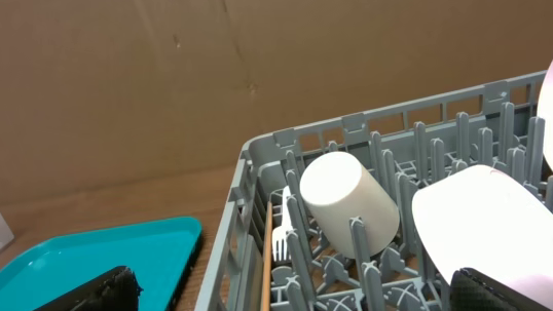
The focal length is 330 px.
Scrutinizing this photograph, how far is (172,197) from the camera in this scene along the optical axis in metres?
0.60

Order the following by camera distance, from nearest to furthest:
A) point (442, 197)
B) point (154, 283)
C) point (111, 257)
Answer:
point (442, 197) < point (154, 283) < point (111, 257)

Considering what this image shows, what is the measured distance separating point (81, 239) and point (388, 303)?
1.507 feet

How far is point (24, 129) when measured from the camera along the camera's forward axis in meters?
0.70

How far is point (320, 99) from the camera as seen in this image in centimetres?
58.4

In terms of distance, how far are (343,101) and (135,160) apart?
1.424ft

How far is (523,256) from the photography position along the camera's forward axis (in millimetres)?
169

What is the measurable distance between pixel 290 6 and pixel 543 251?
18.70 inches

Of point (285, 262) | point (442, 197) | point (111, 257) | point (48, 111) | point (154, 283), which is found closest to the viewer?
point (442, 197)

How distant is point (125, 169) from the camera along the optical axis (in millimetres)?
708

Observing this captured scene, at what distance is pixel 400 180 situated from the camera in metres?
0.30

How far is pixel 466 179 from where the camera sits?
0.22m

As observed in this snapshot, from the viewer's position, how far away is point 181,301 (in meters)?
0.36

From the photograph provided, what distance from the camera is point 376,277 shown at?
0.705 ft

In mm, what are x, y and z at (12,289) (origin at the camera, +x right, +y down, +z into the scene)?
(-354, 182, 460)

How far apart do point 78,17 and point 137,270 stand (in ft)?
1.44

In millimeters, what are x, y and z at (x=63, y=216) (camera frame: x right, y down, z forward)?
(-406, 116, 650)

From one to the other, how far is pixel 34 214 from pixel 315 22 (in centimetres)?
66.8

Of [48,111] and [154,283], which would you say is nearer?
[154,283]

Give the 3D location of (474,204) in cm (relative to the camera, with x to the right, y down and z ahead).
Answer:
(12.3, 3.1, 19.9)

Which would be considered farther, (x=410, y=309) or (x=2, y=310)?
(x=2, y=310)

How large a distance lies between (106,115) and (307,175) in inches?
20.15

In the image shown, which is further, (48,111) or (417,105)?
(48,111)
